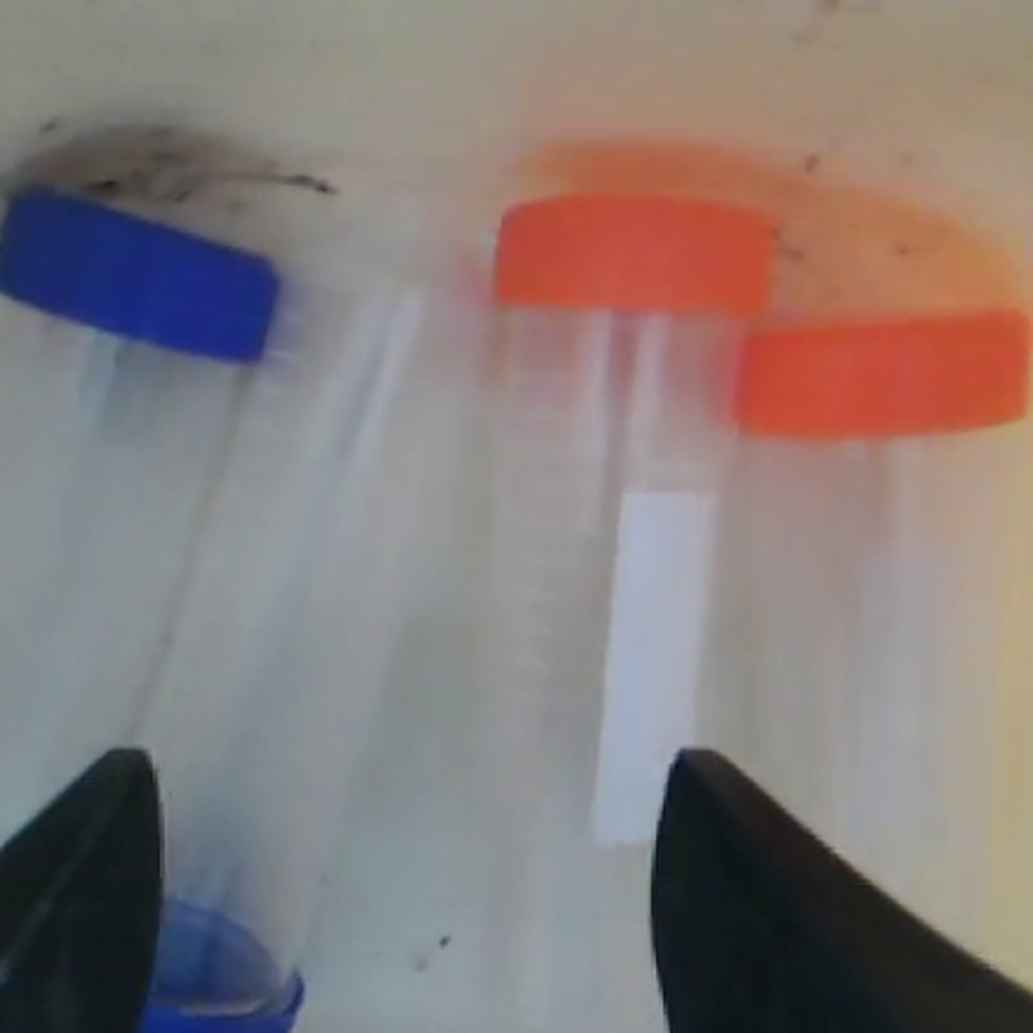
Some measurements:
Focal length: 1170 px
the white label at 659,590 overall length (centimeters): 5.3
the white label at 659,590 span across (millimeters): 13
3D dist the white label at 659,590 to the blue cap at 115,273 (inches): 3.4
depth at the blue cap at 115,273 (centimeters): 14.3
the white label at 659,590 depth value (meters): 0.169
